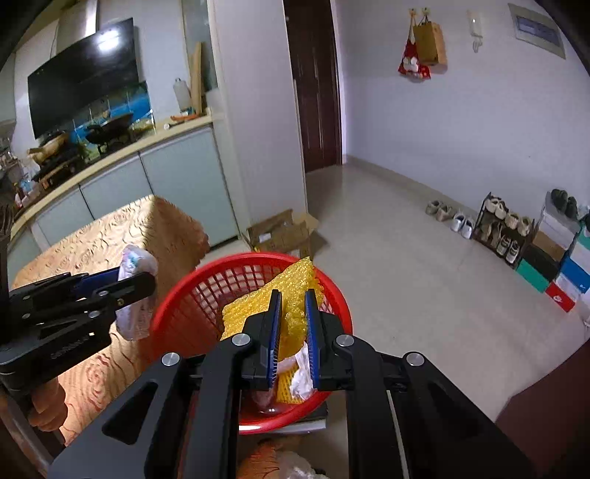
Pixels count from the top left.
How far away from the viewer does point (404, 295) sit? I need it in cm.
about 96.8 cm

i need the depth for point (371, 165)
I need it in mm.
about 2039 mm

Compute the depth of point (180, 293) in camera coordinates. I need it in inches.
about 9.5 in

